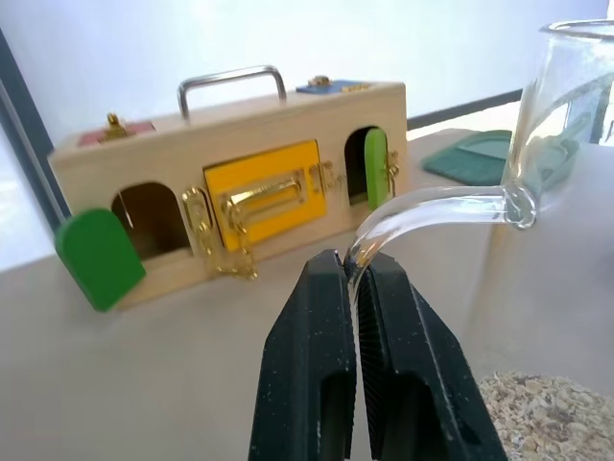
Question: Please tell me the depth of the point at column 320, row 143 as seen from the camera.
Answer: 33.7 centimeters.

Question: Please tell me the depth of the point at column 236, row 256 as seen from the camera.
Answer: 32.7 centimeters.

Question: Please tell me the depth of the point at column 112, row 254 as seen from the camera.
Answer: 27.2 centimeters.

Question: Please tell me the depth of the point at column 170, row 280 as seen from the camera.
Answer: 31.7 centimeters.

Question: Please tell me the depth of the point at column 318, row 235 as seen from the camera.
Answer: 36.7 centimeters.

